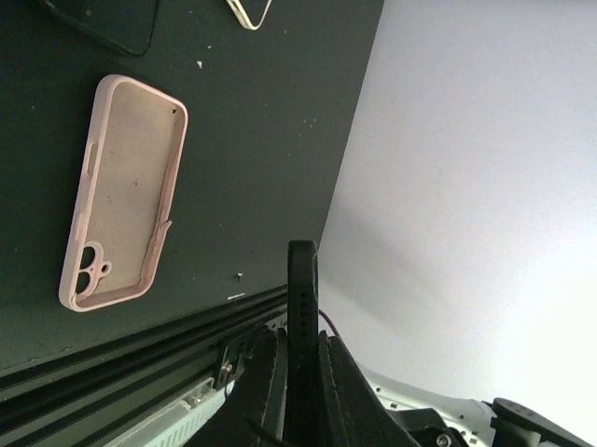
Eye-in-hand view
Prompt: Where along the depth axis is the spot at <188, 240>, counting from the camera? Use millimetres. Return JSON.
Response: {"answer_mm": 339}

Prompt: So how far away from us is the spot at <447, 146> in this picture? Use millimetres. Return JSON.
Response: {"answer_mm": 759}

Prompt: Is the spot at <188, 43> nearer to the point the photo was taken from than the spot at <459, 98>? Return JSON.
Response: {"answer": true}

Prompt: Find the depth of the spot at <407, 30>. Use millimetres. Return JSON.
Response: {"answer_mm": 791}

